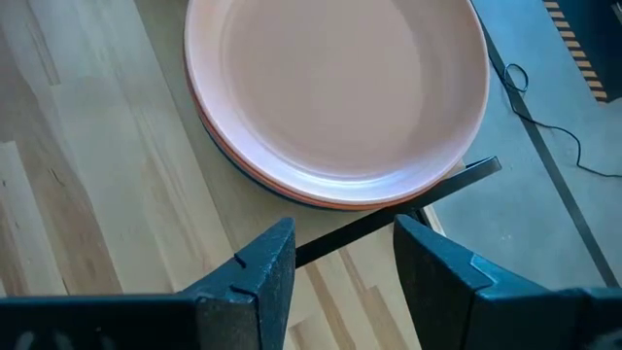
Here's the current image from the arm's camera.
**Question:** Is point (108, 21) out past 0.5 m from the camera?
A: No
B: Yes
**Answer:** A

**Question:** What distance separates point (600, 215) from the camera?
A: 0.76 m
B: 1.60 m
**Answer:** B

**Question:** how far away is point (583, 121) from the camera in this shot
A: 3.01 m
B: 1.70 m
**Answer:** B

**Question:** Seen from the camera, which is farther off, point (194, 248) or point (418, 109)?
A: point (418, 109)
B: point (194, 248)
**Answer:** B

**Question:** I need the actual distance from point (600, 215) to point (418, 109), not the on-screen one.
A: 3.84 m
B: 1.96 m
**Answer:** B

**Question:** Tell me how far into the scene point (512, 220) sits, measured from the camera.
A: 1.44 m
B: 3.12 m
C: 6.74 m
D: 0.67 m
**Answer:** A

**Question:** How far is point (555, 248) away from point (108, 21)?
A: 16.12 m
B: 7.82 m
C: 1.84 m
D: 3.79 m
**Answer:** C

**Question:** Quick one: depth of point (555, 248)?
A: 1.47 m
B: 2.51 m
**Answer:** A

